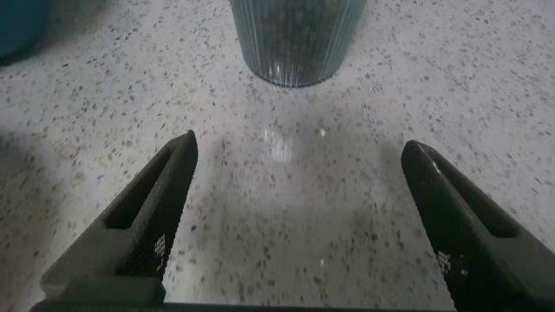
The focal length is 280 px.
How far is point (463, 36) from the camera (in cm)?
20.2
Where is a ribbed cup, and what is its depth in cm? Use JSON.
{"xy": [296, 31], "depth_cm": 13.9}
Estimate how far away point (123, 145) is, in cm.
16.4
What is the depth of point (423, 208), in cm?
10.9
